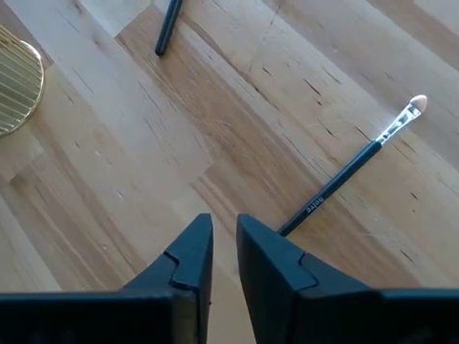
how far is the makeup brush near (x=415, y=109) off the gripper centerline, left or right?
right: 11 centimetres
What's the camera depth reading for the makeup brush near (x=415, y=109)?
18 centimetres
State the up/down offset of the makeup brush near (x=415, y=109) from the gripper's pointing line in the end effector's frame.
up: 3 centimetres
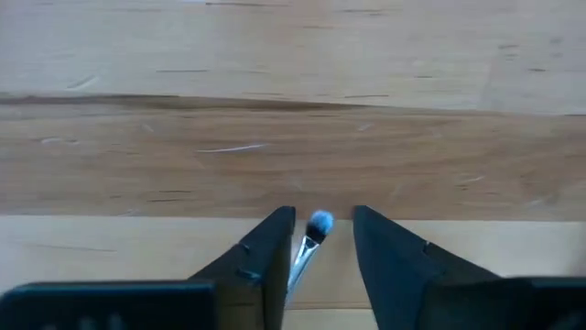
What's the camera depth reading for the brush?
10 centimetres
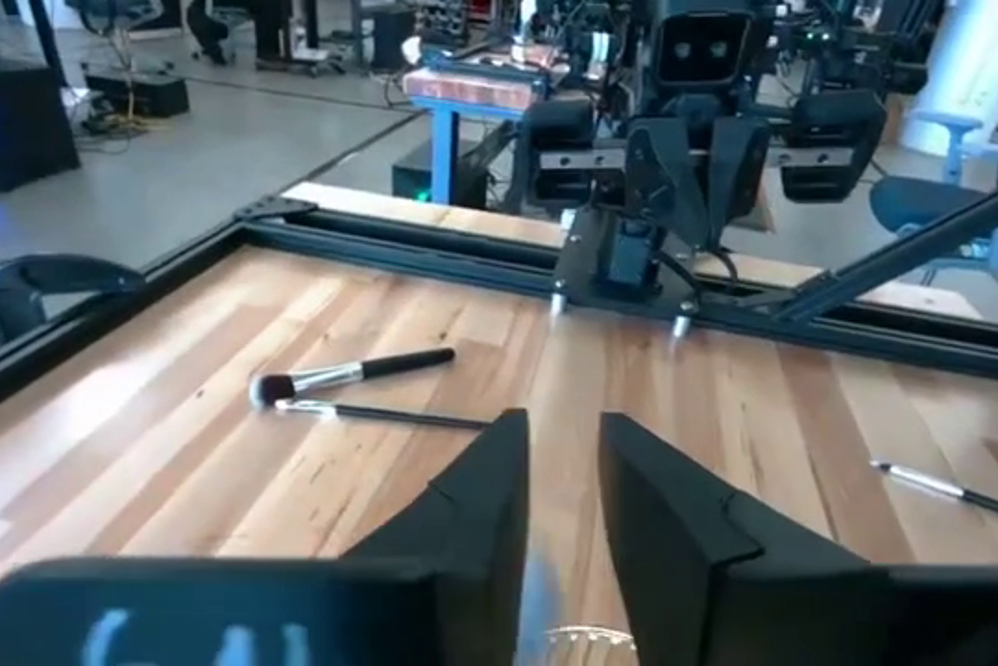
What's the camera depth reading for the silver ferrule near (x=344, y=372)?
41 centimetres
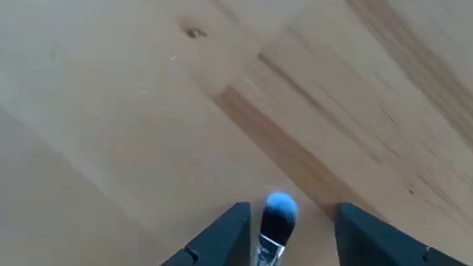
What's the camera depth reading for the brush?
10 centimetres
